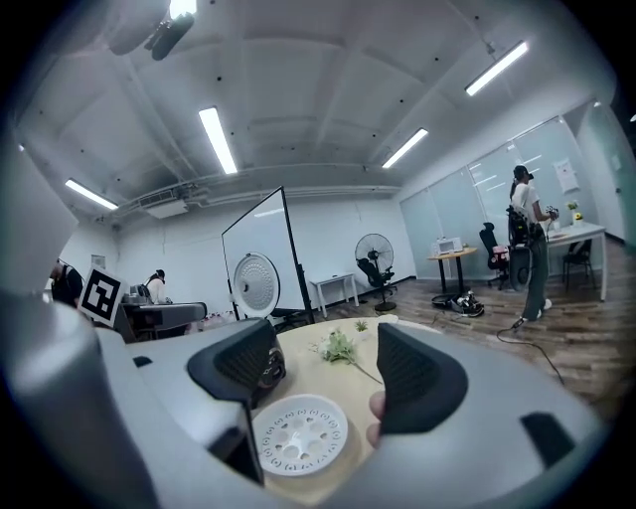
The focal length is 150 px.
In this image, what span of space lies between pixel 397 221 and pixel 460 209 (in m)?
1.797

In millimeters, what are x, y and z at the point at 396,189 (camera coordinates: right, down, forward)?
(2007, -1723, 3833)

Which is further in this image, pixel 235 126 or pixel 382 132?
pixel 382 132

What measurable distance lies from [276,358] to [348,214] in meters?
3.723

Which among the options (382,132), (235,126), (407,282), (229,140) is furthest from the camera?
(407,282)

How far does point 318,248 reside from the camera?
11.281 feet

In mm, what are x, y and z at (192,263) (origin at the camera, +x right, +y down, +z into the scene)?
(-2868, 298, 2595)

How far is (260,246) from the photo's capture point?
114.7 centimetres

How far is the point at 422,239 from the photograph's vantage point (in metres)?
3.527

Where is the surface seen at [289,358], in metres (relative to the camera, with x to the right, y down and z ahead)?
(-0.154, 0.472, 0.559)

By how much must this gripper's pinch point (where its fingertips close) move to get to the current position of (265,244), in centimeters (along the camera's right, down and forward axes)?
(-45.3, -10.1, 100.5)

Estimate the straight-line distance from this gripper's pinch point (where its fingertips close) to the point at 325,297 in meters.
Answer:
3.406

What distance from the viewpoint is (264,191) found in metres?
2.744

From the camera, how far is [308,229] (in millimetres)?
3449

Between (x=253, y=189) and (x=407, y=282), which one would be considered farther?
(x=407, y=282)

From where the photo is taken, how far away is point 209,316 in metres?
2.306

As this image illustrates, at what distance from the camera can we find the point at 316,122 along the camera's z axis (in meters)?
2.346

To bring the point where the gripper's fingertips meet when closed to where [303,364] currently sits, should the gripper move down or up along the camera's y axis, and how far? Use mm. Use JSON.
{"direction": "down", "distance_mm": 399}

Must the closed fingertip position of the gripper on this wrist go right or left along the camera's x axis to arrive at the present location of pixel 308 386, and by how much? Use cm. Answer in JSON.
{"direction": "left", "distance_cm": 4.6}

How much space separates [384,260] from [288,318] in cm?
203.9

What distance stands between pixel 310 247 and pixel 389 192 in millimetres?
2834

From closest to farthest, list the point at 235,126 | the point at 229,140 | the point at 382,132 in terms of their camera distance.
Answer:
the point at 235,126 → the point at 229,140 → the point at 382,132

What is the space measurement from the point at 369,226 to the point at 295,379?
3848 millimetres

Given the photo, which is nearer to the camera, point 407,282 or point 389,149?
point 389,149

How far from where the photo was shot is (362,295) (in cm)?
353.9

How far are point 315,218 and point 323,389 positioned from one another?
341.2 cm

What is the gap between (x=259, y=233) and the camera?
1149 mm
